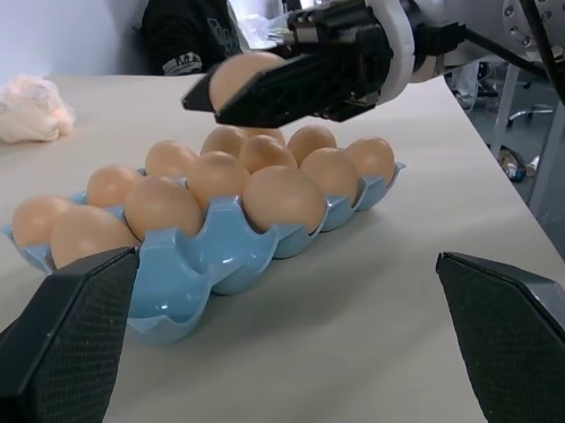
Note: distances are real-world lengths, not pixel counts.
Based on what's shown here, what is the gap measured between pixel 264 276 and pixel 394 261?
0.077 metres

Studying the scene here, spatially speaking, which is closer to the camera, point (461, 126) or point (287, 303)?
point (287, 303)

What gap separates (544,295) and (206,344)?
0.159 metres

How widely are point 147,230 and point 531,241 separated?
0.234 m

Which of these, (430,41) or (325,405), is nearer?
(325,405)

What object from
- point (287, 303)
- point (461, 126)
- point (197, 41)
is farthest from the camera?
point (197, 41)

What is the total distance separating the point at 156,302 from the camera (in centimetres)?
20.4

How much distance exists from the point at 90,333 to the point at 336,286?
7.21 inches

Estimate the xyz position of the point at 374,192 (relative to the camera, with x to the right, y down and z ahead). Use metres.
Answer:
(0.059, -0.012, 0.295)

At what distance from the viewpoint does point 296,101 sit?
0.779 feet

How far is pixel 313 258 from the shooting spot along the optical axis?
0.880 ft

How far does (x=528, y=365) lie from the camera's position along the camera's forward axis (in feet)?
0.234

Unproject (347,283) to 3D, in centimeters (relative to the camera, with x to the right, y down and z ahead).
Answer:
(3.5, 4.0, 24.6)

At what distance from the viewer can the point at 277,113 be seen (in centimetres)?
24.3

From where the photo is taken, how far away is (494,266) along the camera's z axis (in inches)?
3.47

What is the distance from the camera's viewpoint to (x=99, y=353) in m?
0.075

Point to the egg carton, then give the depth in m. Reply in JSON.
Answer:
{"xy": [203, 275], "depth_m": 0.202}

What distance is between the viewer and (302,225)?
0.231 m
